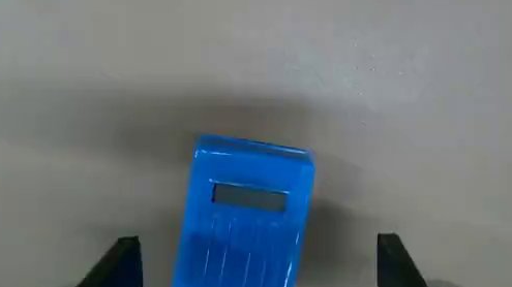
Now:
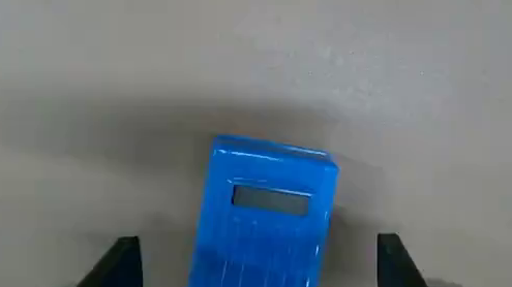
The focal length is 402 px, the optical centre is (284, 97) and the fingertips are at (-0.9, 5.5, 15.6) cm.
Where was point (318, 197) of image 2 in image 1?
[295, 194]
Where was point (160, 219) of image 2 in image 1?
[155, 211]
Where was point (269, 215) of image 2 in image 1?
[248, 212]
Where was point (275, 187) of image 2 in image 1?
[254, 185]
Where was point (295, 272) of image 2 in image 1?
[274, 264]
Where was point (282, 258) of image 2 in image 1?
[262, 251]
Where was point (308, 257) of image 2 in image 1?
[287, 250]
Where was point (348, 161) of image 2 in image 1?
[329, 157]
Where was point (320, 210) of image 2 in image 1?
[297, 206]
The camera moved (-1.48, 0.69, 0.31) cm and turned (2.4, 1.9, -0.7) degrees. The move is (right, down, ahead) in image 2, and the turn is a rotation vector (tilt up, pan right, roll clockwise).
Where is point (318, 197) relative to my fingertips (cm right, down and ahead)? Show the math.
Same point in image 1: (295, 194)
Lens distortion: small
Corrected for the turn = (295, 194) rotated by (-2.4, -1.9, 0.7) degrees = (280, 212)
Parallax in x = 280 - 318 = -38 px
Pixels from centre = 280 - 284 = -4 px
Depth = (focal length * move right - pixels from centre * move ahead) / parallax = (402 * (-1.48) - (-4) * 0.31) / (-38) = (-594.96 - (-1.24)) / (-38) = -593.72 / (-38) = 15.6 cm
Right of the camera = (x - centre x) * depth / focal length = (318 - 284) * 15.6 / 402 = 1.3 cm
Down from the camera = (y - centre y) * depth / focal length = (197 - 97) * 15.6 / 402 = 3.9 cm
From the fingertips = (right, down, depth) - fingertips = (1.3, 3.9, 15.6) - (-0.9, 5.5, 15.6) = (2.2, -1.6, 0.0) cm
If I closed now, would that point be between the fingertips? maybe
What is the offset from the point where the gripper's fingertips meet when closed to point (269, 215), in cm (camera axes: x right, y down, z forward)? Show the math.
Same point in image 1: (248, 212)
Lens distortion: small
Corrected for the turn = (248, 212) rotated by (-2.4, -1.9, 0.7) degrees = (232, 230)
Parallax in x = 232 - 269 = -37 px
Pixels from centre = 232 - 284 = -52 px
Depth = (focal length * move right - pixels from centre * move ahead) / parallax = (402 * (-1.48) - (-52) * 0.31) / (-37) = (-594.96 - (-16.12)) / (-37) = -578.84 / (-37) = 15.6 cm
Right of the camera = (x - centre x) * depth / focal length = (269 - 284) * 15.6 / 402 = -0.6 cm
Down from the camera = (y - centre y) * depth / focal length = (215 - 97) * 15.6 / 402 = 4.6 cm
From the fingertips = (right, down, depth) - fingertips = (-0.6, 4.6, 15.6) - (-0.9, 5.5, 15.6) = (0.3, -0.9, 0.0) cm
If I closed now, would that point be between the fingertips? yes
